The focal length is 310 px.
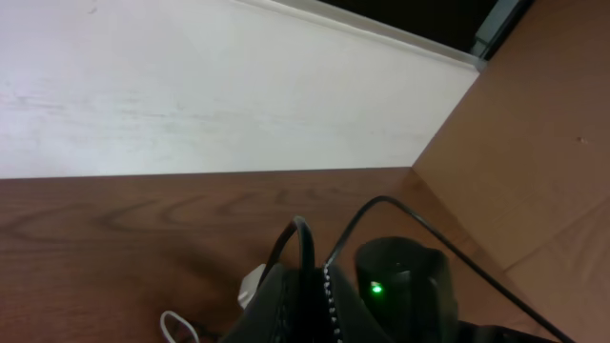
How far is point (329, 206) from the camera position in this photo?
2.428ft

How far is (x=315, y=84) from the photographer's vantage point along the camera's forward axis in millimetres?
621

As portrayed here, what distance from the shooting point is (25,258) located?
414 mm

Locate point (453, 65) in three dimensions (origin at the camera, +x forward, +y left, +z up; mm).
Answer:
(772, -366, 267)

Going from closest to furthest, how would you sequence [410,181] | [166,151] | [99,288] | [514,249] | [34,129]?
[99,288]
[34,129]
[166,151]
[514,249]
[410,181]

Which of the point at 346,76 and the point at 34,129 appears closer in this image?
the point at 34,129

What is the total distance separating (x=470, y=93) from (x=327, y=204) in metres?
0.533

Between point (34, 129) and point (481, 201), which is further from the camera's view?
point (481, 201)

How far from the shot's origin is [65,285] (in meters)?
0.410

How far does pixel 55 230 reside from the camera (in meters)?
0.455

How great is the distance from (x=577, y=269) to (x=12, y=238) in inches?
41.70

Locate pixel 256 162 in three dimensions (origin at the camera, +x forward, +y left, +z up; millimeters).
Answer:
(708, 115, 21)

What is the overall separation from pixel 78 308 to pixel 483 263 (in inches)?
34.50

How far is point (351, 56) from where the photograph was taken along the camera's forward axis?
0.613 meters

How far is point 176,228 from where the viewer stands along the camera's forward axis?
53.8 centimetres

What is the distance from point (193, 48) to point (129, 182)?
278 millimetres

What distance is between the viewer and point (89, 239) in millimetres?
465
